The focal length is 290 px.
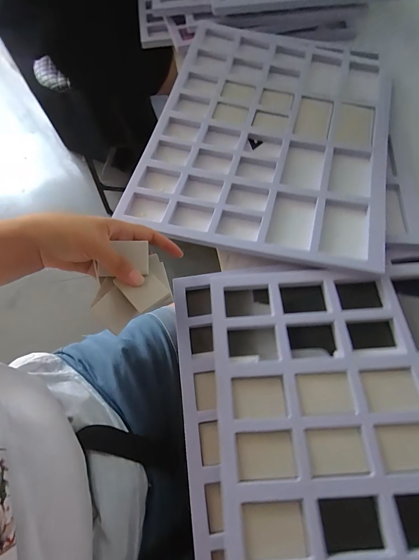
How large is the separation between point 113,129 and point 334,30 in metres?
1.05

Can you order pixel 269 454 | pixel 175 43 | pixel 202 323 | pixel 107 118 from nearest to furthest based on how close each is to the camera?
pixel 269 454
pixel 202 323
pixel 175 43
pixel 107 118

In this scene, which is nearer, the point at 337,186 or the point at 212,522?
the point at 212,522

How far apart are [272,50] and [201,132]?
0.23 metres

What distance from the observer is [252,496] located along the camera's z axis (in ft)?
0.83

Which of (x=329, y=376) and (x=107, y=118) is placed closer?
(x=329, y=376)

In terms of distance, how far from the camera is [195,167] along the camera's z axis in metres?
0.43

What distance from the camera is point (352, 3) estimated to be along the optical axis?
57.5 cm

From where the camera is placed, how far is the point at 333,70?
52.2cm

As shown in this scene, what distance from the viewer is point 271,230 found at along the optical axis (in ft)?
1.24

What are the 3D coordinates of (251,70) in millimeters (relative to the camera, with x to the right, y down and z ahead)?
(72, -361, 508)

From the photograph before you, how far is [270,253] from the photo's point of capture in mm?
361

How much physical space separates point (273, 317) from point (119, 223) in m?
0.20

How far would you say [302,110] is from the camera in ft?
1.57

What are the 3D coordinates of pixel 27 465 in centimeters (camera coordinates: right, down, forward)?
(-13.3, 13.5, 21.5)

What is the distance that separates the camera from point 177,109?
1.576ft

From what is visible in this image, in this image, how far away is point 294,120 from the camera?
1.537 ft

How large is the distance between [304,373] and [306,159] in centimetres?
30.9

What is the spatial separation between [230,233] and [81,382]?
258mm

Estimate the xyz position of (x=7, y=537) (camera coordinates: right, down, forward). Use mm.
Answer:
(-111, 141, 161)

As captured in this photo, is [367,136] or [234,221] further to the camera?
[367,136]

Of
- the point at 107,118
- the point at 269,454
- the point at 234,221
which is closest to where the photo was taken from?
the point at 269,454

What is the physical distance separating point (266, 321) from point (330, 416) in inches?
4.33
